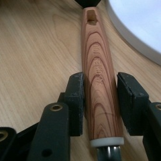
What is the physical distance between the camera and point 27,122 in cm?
10.8

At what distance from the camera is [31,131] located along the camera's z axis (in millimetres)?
68

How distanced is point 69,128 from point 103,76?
0.122ft

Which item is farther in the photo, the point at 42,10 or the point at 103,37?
the point at 42,10

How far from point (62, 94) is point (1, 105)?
0.058m

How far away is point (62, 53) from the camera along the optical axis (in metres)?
0.131

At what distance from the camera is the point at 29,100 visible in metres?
0.115

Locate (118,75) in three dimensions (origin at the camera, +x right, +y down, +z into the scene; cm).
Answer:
(2.3, -0.3, 8.8)

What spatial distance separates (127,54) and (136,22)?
0.030 meters

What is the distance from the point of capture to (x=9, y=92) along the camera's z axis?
11.9 centimetres

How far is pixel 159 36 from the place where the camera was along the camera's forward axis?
0.384ft

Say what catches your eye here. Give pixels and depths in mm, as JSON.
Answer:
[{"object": "wooden handle", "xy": [96, 50], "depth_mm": 95}, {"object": "tabletop", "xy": [7, 67], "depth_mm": 130}]

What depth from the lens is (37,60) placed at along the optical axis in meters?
0.130

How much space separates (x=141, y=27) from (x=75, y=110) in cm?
9.6

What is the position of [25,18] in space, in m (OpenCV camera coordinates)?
(-0.056, -0.064, 0.154)

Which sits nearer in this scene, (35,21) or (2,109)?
(2,109)

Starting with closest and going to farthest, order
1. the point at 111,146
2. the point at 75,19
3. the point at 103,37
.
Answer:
the point at 111,146 → the point at 103,37 → the point at 75,19

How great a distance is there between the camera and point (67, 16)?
5.92 inches
